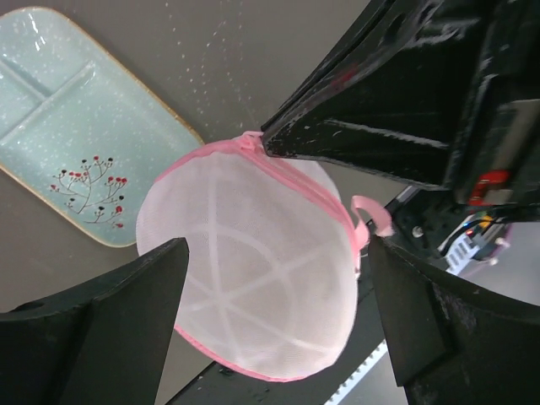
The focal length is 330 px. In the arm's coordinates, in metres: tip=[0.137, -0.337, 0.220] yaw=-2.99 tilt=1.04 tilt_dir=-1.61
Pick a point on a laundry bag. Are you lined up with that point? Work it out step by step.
Laundry bag: pixel (268, 299)
Going straight down, the gripper lands at: (265, 245)
Error right in the image ≈ 0.006 m
Error up in the image ≈ -0.029 m
Image right, in the arm's axes = (cos(yaw), sin(yaw)) = (cos(-2.99), sin(-2.99)) = (-0.989, -0.151)
Image up, in the arm's axes = (-sin(yaw), cos(yaw)) = (0.151, -0.989)
Move = error right × image right + error up × image up = 0.006 × (-0.989, -0.151) + (-0.029) × (0.151, -0.989) = (-0.010, 0.028) m
New position = tip + move = (0.137, -0.337) + (-0.010, 0.028) = (0.127, -0.309) m
Distance to move = √((-0.010)² + 0.028²) = 0.030 m
Lined up (within 0.02 m)? 0.030 ≥ 0.02, so no
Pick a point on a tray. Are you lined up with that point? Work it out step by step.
Tray: pixel (89, 138)
Going straight down, the gripper lands at: (265, 245)
Error right in the image ≈ -0.127 m
Error up in the image ≈ 0.102 m
Image right, in the arm's axes = (cos(yaw), sin(yaw)) = (cos(-2.99), sin(-2.99)) = (-0.989, -0.151)
Image up, in the arm's axes = (-sin(yaw), cos(yaw)) = (0.151, -0.989)
Move = error right × image right + error up × image up = -0.127 × (-0.989, -0.151) + 0.102 × (0.151, -0.989) = (0.141, -0.082) m
New position = tip + move = (0.137, -0.337) + (0.141, -0.082) = (0.278, -0.419) m
Distance to move = √(0.141² + (-0.082)²) = 0.163 m
Lined up (within 0.02 m)? 0.163 ≥ 0.02, so no
